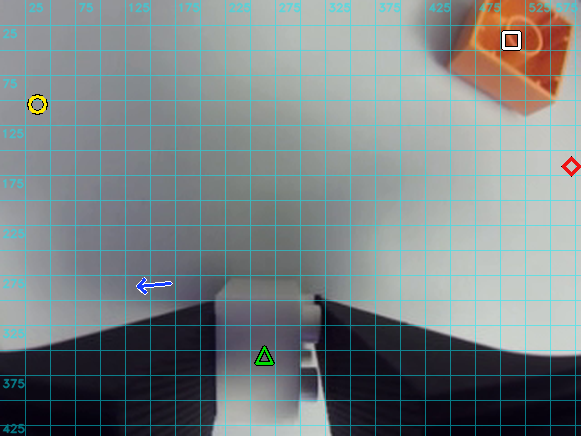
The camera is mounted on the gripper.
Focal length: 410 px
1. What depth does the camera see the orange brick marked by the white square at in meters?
It's about 0.099 m away.
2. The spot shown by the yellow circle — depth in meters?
About 0.120 m from the camera.
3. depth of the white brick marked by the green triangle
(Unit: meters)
The depth is 0.091 m.
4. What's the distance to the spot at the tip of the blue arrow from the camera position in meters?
Estimated at 0.119 m.
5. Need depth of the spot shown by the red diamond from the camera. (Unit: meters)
About 0.120 m.
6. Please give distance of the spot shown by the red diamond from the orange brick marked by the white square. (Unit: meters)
Roughly 0.052 m.
